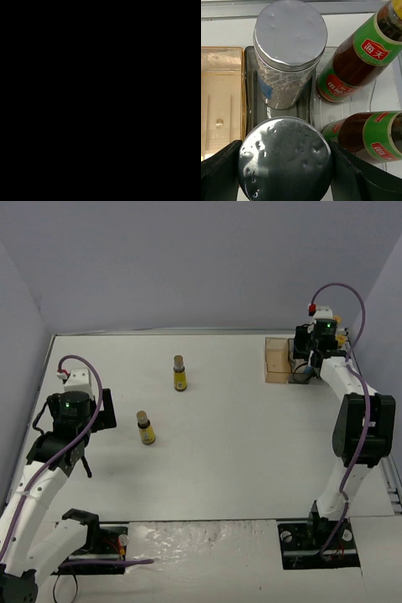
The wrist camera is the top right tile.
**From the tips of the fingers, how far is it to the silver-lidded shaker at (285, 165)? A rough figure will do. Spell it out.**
three centimetres

